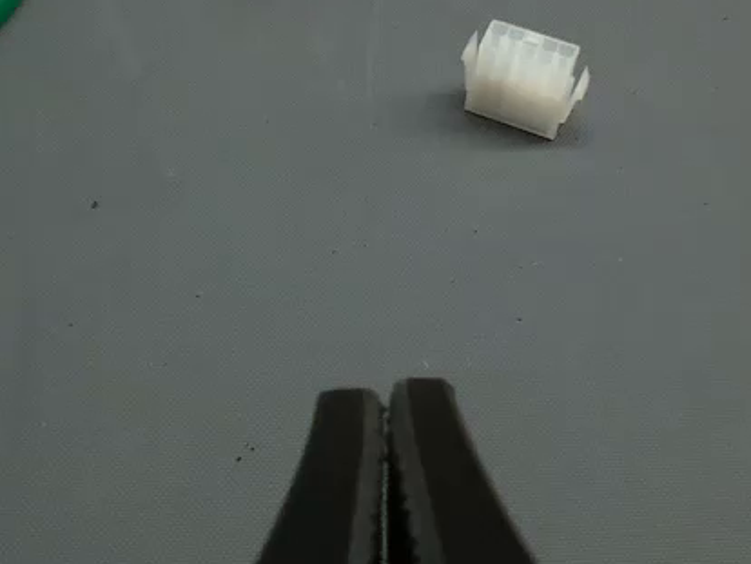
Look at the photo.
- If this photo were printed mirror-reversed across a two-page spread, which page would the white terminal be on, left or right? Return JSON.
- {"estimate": "left"}
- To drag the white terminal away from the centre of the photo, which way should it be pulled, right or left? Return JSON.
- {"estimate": "right"}
